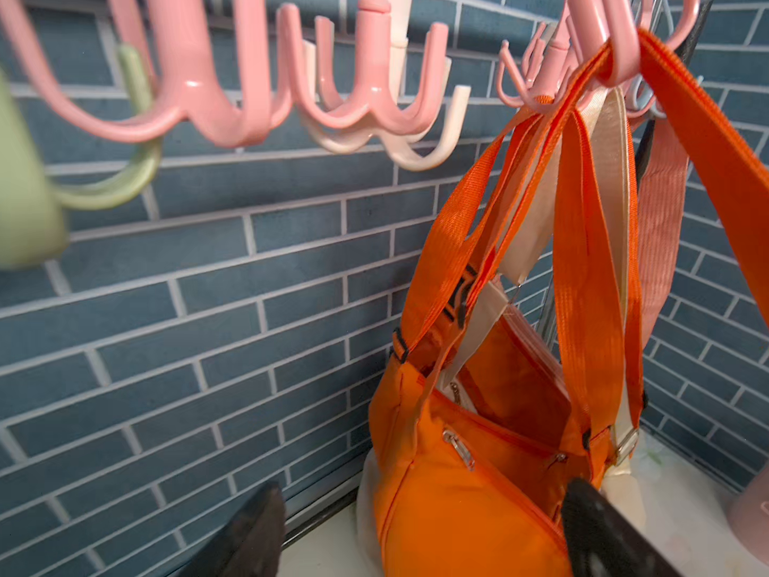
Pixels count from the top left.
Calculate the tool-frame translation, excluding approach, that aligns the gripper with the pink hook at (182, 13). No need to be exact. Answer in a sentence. It's 60 millimeters left and 104 millimeters up in the gripper's frame.
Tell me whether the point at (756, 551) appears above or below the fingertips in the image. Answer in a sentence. The point at (756, 551) appears below the fingertips in the image.
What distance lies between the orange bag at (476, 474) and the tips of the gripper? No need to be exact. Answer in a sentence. The distance separating the orange bag at (476, 474) from the fingertips is 239 millimeters.
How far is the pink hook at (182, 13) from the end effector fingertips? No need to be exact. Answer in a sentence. Right now, the pink hook at (182, 13) is 128 millimeters from the gripper tips.
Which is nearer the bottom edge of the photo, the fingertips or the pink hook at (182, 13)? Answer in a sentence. The fingertips are closer to the bottom edge than the pink hook at (182, 13).
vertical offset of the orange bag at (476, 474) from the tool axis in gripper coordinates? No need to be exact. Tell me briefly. Shift 188 millimeters down.
